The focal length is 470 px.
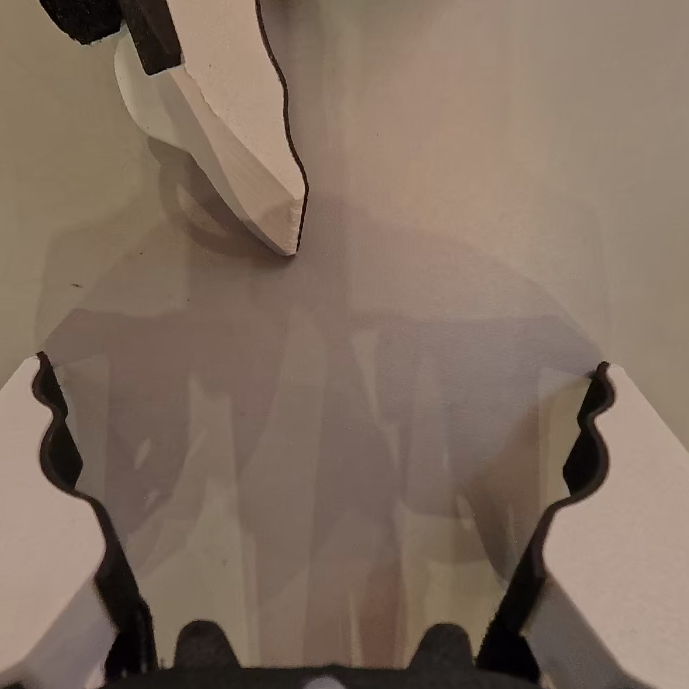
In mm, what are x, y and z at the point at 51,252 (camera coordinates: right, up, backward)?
(-86, 26, -134)

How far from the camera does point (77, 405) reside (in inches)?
4.89

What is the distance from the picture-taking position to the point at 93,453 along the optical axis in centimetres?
12.2

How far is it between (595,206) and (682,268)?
3.0 centimetres

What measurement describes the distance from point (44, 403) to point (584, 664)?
109mm

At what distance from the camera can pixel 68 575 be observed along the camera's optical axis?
62mm

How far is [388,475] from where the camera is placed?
12.4cm

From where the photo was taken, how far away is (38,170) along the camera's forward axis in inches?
5.54

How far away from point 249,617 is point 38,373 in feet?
0.261

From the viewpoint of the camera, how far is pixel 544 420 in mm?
130

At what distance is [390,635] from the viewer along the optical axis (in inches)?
4.49

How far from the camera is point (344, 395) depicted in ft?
0.423

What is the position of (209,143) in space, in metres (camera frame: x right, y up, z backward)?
(-0.031, 0.044, -0.108)

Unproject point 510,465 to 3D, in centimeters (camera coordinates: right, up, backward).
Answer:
(4.4, -3.3, -12.6)

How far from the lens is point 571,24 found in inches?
6.51

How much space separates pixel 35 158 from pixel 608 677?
0.589 feet
